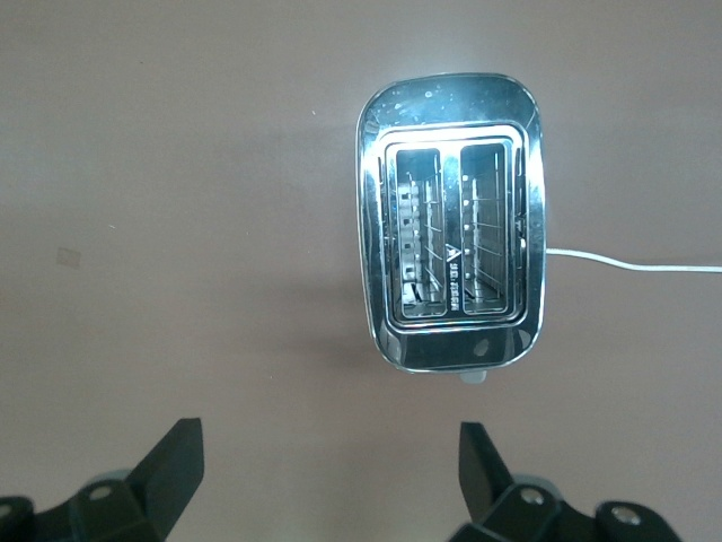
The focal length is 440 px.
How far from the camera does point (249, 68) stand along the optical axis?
1.706ft

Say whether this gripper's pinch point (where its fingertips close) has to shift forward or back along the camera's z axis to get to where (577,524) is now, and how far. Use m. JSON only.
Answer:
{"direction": "back", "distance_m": 0.062}

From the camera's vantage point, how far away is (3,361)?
58.8 centimetres

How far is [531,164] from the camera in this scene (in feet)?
1.148

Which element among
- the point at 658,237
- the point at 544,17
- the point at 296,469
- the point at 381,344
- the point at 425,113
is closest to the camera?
the point at 425,113

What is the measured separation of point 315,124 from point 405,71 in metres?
0.124

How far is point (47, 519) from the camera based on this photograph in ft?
0.343

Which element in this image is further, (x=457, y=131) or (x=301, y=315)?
(x=301, y=315)

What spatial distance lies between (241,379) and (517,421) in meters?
0.373

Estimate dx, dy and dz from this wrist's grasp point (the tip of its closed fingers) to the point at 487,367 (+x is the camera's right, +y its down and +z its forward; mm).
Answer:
(119, 23, 217)

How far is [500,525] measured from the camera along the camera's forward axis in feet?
0.311

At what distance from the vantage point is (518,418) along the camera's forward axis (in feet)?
1.910

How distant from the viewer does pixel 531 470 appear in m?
0.594

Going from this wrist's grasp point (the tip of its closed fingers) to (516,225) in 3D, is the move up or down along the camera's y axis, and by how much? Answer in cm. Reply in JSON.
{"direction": "up", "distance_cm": 10.0}

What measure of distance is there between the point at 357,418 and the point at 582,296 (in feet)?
1.096

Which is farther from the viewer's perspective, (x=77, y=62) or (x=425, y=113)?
(x=77, y=62)

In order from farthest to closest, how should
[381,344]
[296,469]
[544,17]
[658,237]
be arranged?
[296,469]
[658,237]
[544,17]
[381,344]

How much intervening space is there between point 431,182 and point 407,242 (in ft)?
0.195

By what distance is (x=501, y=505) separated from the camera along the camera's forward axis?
10.4cm

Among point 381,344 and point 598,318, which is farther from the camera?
point 598,318

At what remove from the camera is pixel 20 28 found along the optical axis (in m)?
0.519

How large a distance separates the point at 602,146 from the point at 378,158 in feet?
1.077

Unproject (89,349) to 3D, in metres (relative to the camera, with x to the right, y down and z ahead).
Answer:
(-0.368, 0.103, 0.581)

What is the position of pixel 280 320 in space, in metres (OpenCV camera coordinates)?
(-0.109, 0.061, 0.568)

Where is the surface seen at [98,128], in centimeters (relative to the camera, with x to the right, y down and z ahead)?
(-32.8, -17.9, 53.5)

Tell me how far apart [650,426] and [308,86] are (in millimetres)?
625

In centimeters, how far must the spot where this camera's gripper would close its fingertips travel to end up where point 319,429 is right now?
45.7
